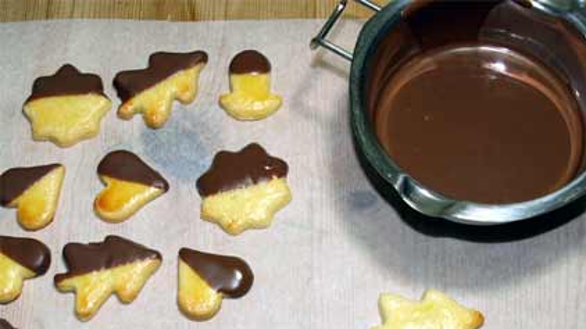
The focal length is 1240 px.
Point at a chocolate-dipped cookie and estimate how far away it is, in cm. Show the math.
Pixel: (106, 272)
Endpoints: (57, 288), (160, 254)
Apparent size = sqrt((160 - 57)^2 + (288 - 254)^2) = 108 px
Actual size: about 5.8 cm
Distance = focal length * actual size / apparent size = 1240 * 5.8 / 108 = 66.6 cm
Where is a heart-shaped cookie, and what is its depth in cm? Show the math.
Pixel: (127, 186)
Endpoints: (99, 217), (146, 164)
Apparent size = sqrt((146 - 99)^2 + (217 - 164)^2) = 71 px
Actual size: about 3.9 cm
Distance = focal length * actual size / apparent size = 1240 * 3.9 / 71 = 68.1 cm
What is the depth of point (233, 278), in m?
0.662
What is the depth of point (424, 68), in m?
0.687
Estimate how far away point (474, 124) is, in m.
0.674
